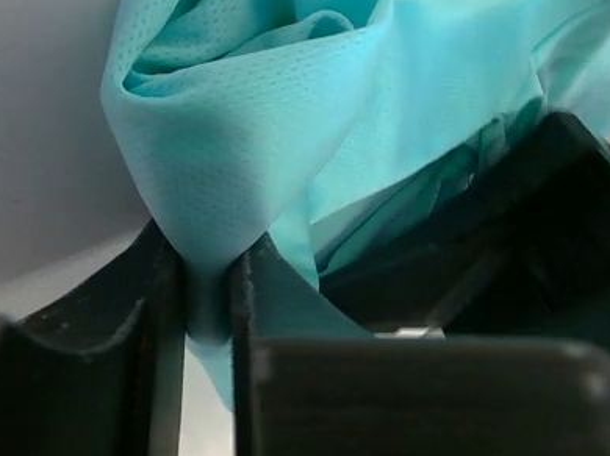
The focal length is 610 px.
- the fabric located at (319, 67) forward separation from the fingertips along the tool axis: 0.5 cm
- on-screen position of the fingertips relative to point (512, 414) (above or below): above
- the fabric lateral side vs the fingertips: right
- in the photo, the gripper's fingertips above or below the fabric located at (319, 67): below
